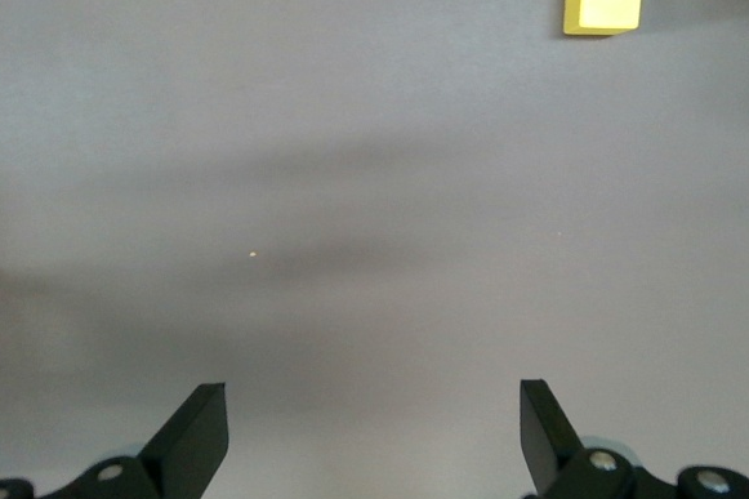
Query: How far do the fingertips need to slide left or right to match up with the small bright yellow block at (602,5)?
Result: right 17.6 cm
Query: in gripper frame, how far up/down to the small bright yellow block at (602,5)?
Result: up 19.8 cm
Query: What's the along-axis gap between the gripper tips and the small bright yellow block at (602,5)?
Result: 27.1 cm
